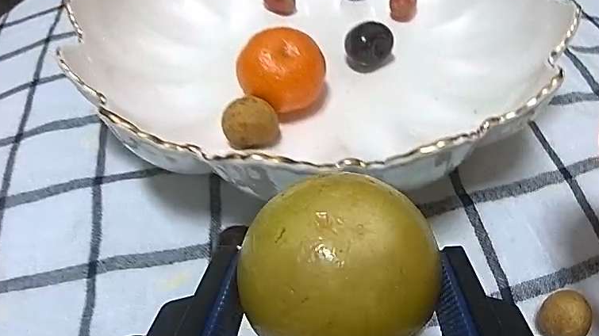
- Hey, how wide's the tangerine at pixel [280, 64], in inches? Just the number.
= 2
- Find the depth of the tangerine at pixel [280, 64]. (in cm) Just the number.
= 24
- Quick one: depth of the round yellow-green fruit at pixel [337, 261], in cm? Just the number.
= 9
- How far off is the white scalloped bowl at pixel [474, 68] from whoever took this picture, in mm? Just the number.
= 281
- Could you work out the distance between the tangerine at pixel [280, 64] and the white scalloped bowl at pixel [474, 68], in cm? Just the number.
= 12
